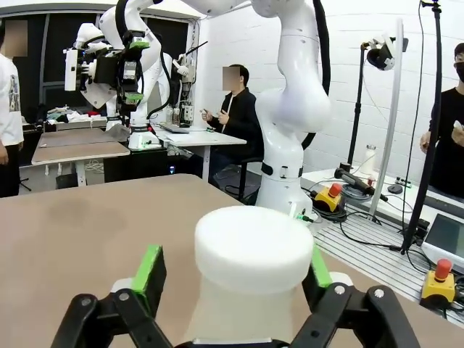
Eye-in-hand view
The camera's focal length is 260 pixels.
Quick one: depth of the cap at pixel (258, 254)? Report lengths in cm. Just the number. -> 8.8
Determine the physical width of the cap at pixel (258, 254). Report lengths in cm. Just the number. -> 4.5
